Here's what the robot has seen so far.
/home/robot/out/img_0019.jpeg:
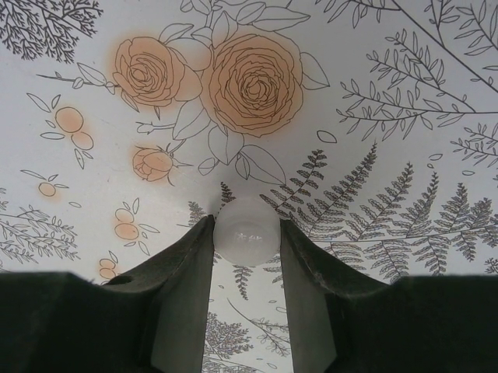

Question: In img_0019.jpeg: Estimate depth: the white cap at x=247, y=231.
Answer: Approx. 0.134 metres

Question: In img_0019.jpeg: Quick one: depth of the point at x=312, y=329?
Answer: Approx. 0.070 metres

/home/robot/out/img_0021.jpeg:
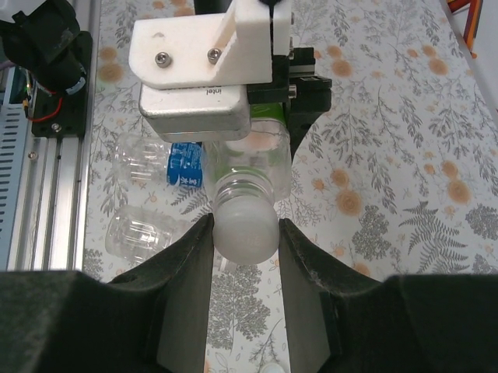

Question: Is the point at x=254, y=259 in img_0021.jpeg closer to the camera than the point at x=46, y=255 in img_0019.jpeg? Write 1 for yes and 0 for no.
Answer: 1

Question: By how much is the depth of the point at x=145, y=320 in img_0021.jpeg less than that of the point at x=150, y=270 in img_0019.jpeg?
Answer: 0.030 metres

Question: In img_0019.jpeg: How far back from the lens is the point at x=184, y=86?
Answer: Approx. 0.120 metres

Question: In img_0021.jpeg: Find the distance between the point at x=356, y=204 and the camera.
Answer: Approx. 0.470 metres

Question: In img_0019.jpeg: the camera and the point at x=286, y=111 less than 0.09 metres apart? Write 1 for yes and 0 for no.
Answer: 0

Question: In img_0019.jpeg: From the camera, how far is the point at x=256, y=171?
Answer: Approx. 0.136 metres

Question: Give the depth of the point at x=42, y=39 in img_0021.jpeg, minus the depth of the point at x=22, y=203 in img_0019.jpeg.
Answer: 0.204 metres

